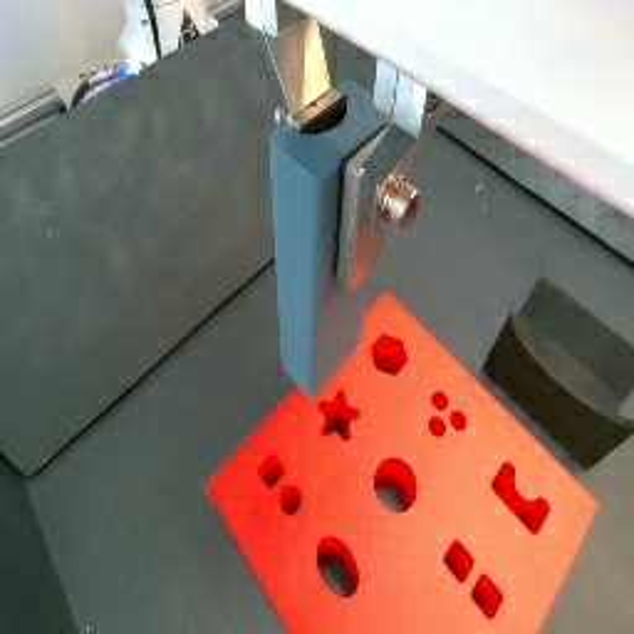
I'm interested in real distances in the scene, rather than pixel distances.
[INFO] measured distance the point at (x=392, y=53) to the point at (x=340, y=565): 32.2 cm
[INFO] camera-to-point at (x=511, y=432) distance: 33.8 cm
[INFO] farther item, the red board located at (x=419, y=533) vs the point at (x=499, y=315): the point at (x=499, y=315)
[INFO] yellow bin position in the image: not found
